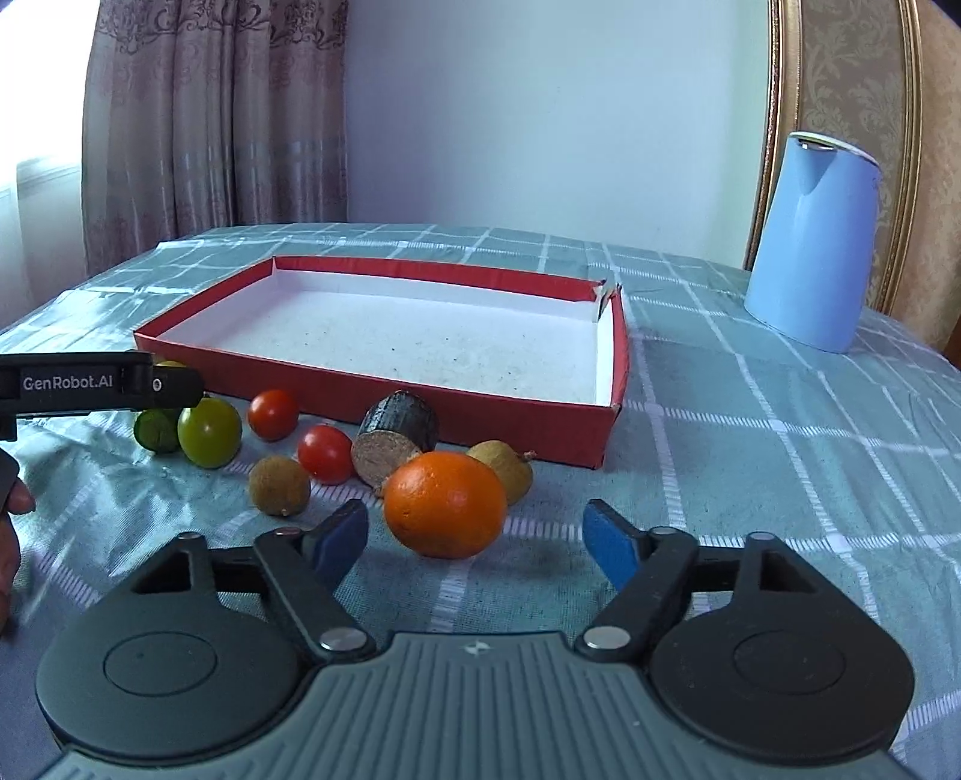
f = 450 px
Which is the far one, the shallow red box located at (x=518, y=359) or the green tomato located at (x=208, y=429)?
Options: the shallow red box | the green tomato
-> the shallow red box
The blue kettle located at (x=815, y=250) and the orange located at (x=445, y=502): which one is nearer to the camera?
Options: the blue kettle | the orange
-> the orange
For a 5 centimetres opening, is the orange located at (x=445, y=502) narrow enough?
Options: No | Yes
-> Yes
